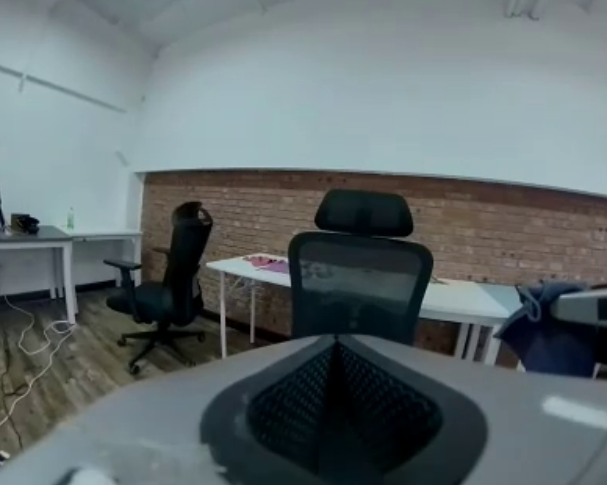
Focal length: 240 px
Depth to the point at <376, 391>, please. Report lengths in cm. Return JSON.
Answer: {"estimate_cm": 7.9}
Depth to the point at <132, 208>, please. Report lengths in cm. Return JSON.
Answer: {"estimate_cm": 251.2}
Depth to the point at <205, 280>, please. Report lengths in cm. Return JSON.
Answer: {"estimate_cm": 221.1}
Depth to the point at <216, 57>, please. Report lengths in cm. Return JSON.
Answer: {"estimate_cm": 187.3}
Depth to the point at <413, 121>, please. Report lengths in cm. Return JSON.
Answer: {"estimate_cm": 126.9}
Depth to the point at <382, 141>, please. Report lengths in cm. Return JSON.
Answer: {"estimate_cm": 136.5}
